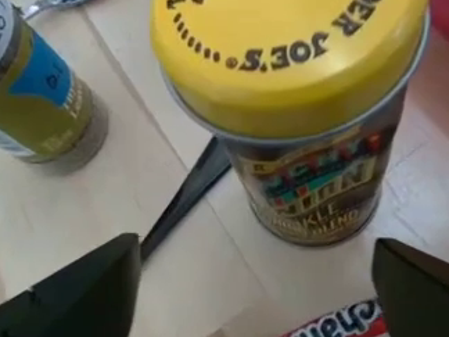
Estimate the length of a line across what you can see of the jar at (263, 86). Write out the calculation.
Real size: about 4.0 cm
Edges: (168, 86), (406, 86)
Size in the image = 406 - 168 = 238 px
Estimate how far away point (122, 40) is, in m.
0.22
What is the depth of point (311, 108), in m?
0.07
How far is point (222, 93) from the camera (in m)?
0.07
